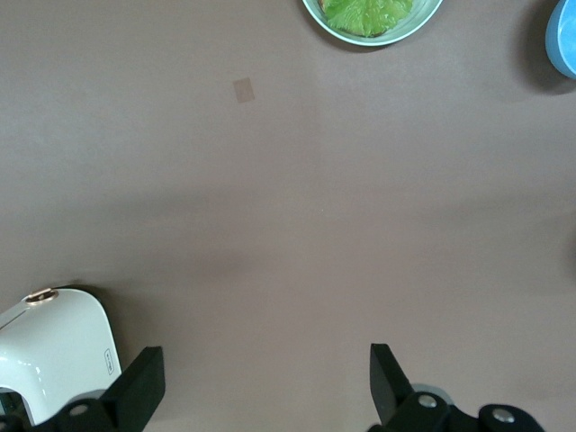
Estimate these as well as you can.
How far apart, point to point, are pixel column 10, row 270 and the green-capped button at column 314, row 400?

not in this picture

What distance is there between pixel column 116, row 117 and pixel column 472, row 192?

approximately 52.4 centimetres

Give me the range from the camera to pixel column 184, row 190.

approximately 50.9 centimetres

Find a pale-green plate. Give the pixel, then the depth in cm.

column 423, row 20, 43.8 centimetres

